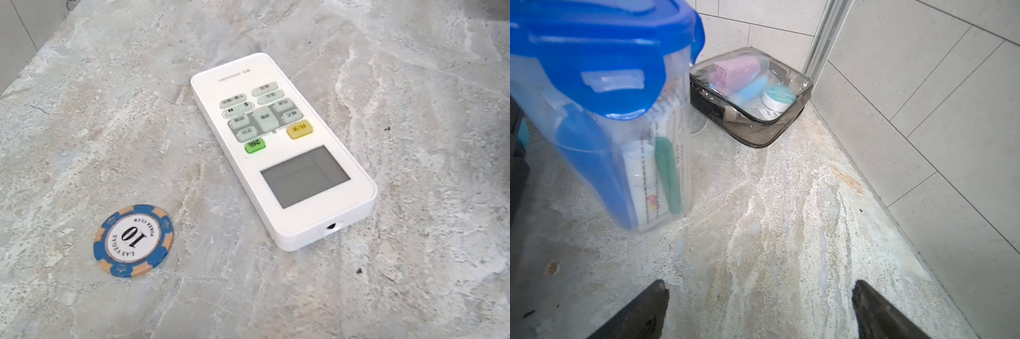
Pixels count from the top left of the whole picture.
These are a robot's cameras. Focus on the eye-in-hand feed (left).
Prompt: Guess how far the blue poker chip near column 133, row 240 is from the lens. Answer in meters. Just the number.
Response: 0.213

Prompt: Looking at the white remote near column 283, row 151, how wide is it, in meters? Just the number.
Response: 0.056

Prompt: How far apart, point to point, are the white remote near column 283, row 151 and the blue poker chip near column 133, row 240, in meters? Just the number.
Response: 0.089

